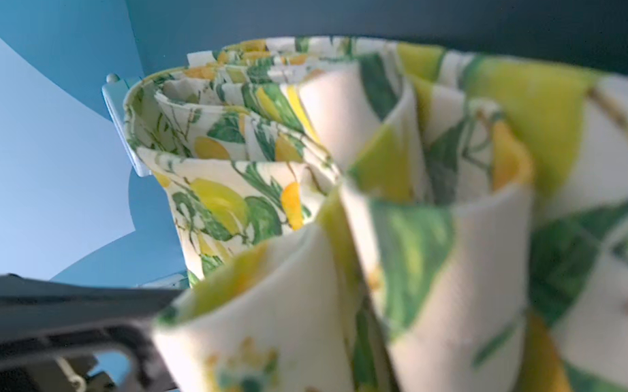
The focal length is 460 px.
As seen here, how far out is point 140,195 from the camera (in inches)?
26.99

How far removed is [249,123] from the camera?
167 millimetres

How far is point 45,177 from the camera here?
2.115ft

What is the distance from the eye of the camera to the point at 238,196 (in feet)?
0.523

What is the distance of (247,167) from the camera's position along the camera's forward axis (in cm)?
15.0

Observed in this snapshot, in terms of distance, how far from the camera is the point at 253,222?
16.2 cm

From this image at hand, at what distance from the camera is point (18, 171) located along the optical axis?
2.078ft
